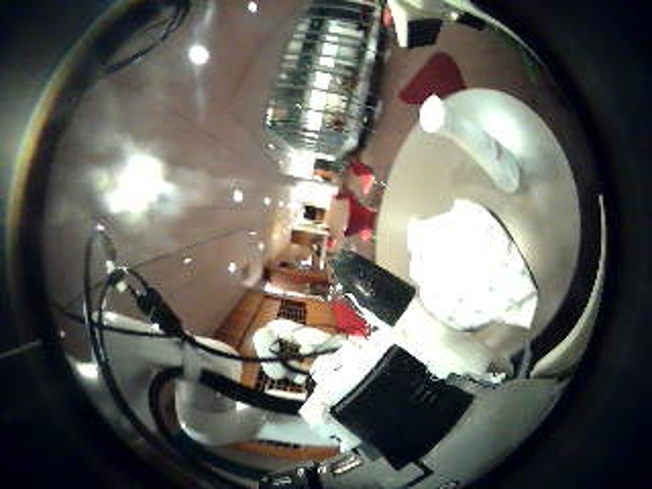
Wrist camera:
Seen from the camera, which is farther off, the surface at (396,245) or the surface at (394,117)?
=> the surface at (394,117)
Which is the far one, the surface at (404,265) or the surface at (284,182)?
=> the surface at (284,182)
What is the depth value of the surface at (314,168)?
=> 18.5ft
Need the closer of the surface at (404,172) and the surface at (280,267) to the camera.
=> the surface at (404,172)
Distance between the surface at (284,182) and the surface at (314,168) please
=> 4.6ft
